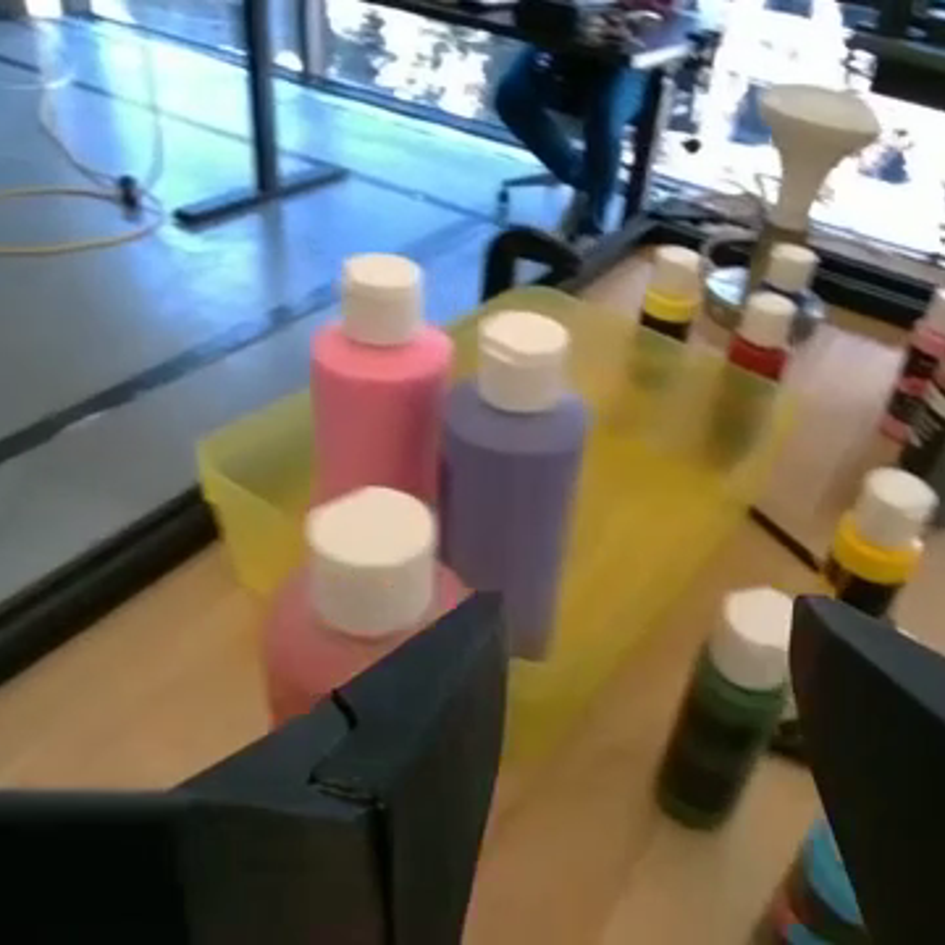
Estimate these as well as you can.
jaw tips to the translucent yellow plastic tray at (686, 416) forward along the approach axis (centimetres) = 38.6
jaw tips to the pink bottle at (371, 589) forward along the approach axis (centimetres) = 6.5
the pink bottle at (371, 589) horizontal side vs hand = left
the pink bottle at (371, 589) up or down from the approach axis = down
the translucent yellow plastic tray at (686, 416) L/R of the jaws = right
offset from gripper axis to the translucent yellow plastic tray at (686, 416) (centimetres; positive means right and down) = 5.7, 7.9
